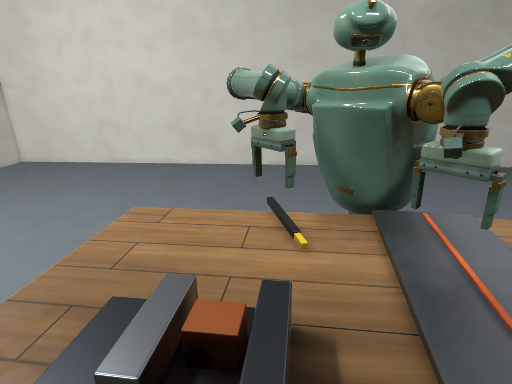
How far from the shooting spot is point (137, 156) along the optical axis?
479.6 centimetres

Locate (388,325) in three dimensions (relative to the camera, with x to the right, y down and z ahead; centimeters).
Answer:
(17.8, 17.9, 41.9)

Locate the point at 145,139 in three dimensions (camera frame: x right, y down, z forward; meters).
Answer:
(-1.657, -0.787, 4.687)

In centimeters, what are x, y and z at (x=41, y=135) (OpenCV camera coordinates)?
(-337.5, -88.9, 491.7)

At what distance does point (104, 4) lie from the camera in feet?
13.603

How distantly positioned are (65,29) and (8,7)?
2.820 ft

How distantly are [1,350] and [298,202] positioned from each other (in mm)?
2775

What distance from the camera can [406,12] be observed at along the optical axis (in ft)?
12.105

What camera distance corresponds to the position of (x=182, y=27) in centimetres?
410.0

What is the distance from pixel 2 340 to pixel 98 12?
4.921 meters

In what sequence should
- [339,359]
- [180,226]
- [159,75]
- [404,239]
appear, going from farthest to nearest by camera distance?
[159,75]
[180,226]
[404,239]
[339,359]

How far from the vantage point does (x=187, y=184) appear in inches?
146.22

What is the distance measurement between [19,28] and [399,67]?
5.534 m

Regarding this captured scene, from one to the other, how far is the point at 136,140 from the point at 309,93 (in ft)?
13.676

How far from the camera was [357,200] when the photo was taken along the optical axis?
1.032 meters

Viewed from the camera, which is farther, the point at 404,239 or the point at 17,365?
the point at 404,239

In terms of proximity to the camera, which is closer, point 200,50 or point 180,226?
point 180,226

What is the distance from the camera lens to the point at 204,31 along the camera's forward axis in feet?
13.376

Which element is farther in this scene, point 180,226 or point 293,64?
point 293,64

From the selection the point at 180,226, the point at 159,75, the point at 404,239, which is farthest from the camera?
the point at 159,75

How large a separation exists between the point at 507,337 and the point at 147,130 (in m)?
4.793

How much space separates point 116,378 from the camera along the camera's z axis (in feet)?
0.903

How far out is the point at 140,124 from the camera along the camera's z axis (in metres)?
4.621
